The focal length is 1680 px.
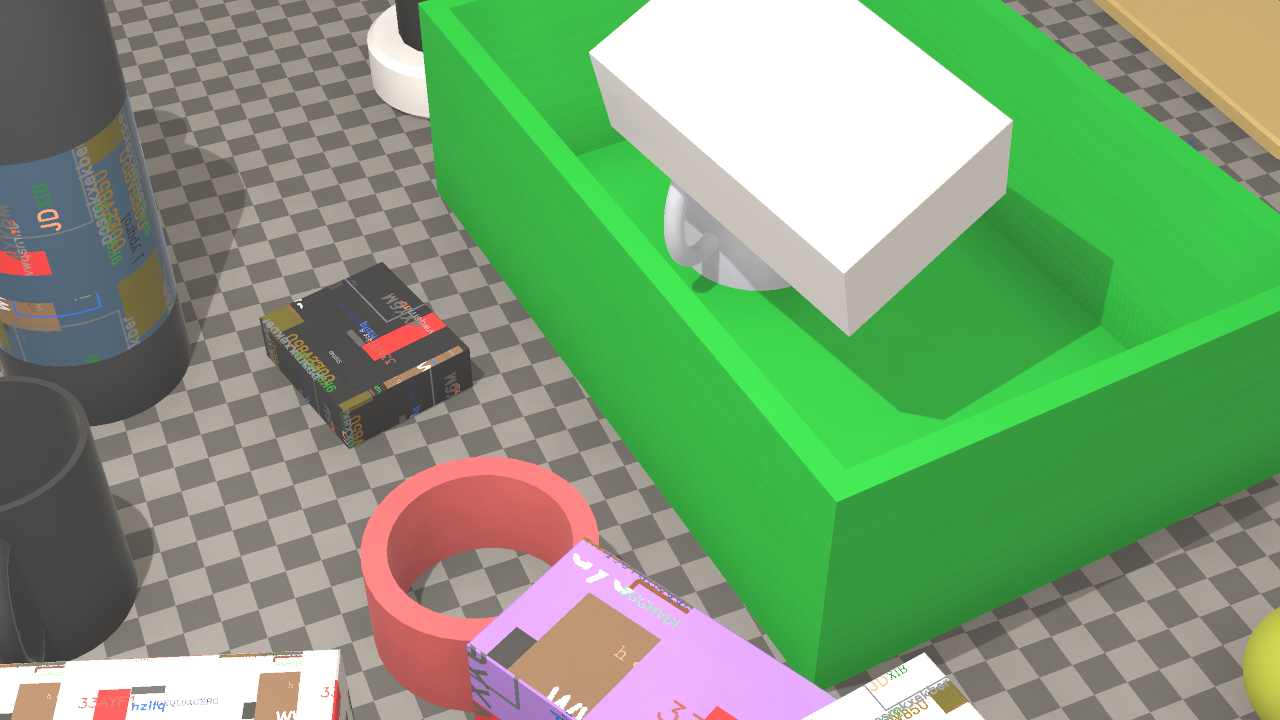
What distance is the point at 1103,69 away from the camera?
1019 mm

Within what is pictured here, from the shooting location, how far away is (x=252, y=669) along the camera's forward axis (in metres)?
0.611

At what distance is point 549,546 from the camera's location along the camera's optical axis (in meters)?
0.731

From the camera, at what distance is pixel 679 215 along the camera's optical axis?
0.808 m

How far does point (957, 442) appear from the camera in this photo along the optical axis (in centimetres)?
63.0

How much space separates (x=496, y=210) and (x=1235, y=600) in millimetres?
394

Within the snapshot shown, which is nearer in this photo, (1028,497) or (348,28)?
(1028,497)

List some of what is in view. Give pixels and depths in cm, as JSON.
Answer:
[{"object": "box", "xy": [366, 353], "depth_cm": 79.9}]

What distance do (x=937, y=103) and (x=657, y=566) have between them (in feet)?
0.765

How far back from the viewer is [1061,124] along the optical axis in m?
0.823

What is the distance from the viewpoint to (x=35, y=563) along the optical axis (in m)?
0.660

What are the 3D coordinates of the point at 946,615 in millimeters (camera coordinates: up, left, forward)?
(-107, -128, 706)

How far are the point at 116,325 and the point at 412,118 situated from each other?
0.268 meters

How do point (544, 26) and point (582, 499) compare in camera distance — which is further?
point (544, 26)

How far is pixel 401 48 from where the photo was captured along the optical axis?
3.184 ft

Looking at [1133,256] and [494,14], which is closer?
[1133,256]

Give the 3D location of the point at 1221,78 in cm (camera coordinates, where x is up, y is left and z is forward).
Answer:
(16.6, -34.2, 99.1)

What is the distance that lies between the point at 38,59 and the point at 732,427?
1.024ft
